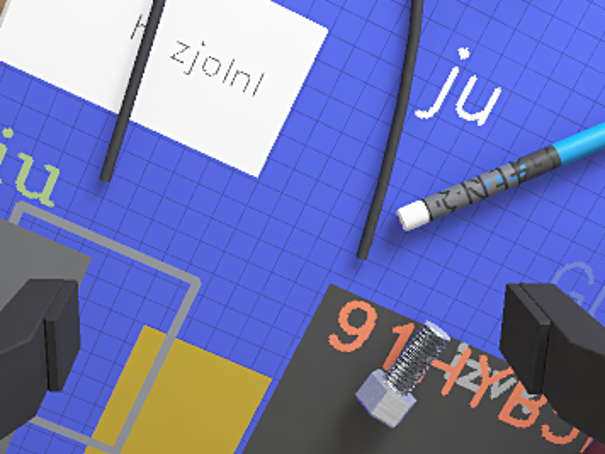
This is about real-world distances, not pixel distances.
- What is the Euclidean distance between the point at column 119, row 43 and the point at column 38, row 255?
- 3.4 inches
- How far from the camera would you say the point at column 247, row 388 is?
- 12.5 inches
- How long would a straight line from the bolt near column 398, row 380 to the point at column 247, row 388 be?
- 2.3 inches
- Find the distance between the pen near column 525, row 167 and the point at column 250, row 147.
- 3.9 inches
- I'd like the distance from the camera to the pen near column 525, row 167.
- 11.5 inches
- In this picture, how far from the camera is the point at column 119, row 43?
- 10.9 inches
